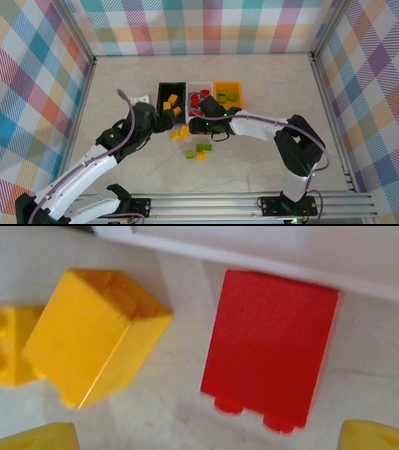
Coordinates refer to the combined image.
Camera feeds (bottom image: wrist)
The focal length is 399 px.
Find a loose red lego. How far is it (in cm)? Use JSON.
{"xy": [272, 347], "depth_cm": 11.0}
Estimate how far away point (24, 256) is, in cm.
18.5
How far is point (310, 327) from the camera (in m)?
0.106
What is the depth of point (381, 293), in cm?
9.9
